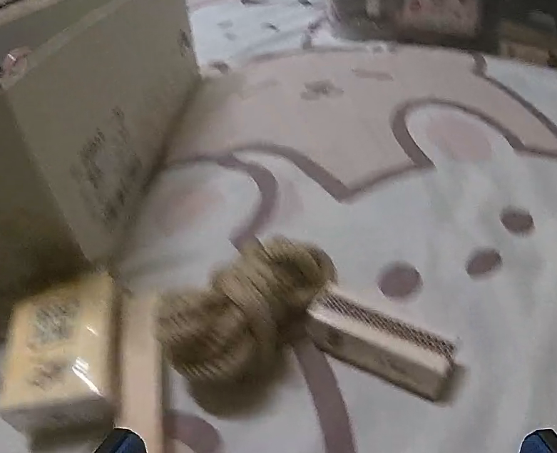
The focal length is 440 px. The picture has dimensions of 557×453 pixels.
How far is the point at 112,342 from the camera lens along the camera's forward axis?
0.17m

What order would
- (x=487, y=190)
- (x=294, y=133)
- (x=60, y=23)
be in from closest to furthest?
(x=487, y=190) < (x=294, y=133) < (x=60, y=23)

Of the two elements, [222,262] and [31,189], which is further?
[222,262]

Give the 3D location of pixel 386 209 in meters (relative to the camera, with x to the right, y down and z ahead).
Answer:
(0.058, -0.010, 0.233)

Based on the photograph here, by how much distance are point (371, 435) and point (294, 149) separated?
19.3cm

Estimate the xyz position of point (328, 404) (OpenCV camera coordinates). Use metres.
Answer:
(0.018, 0.066, 0.155)

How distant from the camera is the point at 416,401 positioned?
0.492 ft

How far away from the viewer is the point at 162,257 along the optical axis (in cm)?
22.4

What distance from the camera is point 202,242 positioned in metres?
0.23

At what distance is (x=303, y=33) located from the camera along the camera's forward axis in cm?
46.7

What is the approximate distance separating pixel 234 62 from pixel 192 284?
0.28 m

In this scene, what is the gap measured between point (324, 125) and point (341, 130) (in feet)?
0.04

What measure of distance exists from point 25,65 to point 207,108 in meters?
0.20

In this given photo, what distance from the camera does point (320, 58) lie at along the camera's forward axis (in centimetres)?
40.9

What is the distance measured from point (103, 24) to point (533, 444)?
261 mm

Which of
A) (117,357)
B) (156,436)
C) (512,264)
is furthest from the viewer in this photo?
(512,264)

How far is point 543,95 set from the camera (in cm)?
33.0

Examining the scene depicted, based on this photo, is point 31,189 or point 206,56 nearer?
point 31,189

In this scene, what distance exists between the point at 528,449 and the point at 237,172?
0.733ft

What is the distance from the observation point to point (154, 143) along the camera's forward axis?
11.44 inches

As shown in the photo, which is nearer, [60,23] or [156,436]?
[156,436]

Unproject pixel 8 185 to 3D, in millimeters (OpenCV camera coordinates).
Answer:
(-119, -23, 168)

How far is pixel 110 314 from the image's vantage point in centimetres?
17.4
